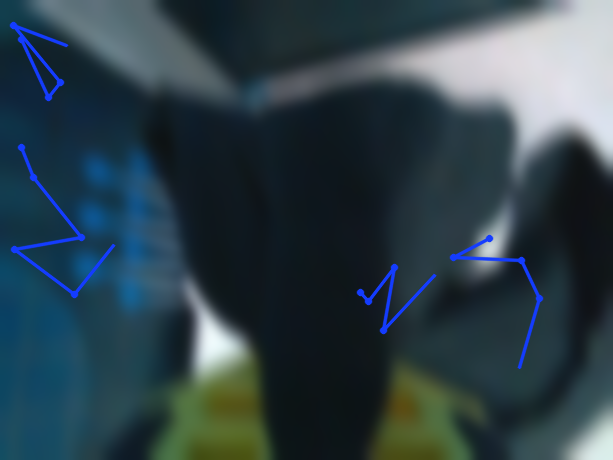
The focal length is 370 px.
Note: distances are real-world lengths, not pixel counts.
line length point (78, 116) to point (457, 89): 30 centimetres
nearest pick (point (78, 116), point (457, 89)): Point (78, 116)
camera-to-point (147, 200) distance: 33 centimetres
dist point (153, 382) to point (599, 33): 45 centimetres
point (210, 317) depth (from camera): 33 centimetres
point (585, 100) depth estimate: 28 centimetres
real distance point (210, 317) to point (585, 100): 35 centimetres
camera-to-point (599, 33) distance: 28 centimetres
